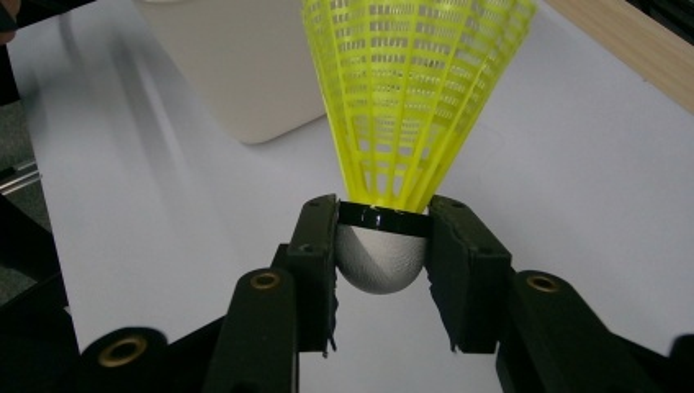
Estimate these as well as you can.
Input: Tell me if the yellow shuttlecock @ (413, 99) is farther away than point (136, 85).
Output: no
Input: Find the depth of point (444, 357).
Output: 23.1 centimetres
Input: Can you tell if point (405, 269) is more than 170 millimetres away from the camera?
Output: no
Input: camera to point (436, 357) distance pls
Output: 23.1 centimetres
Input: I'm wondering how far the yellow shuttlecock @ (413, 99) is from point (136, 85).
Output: 36.6 centimetres
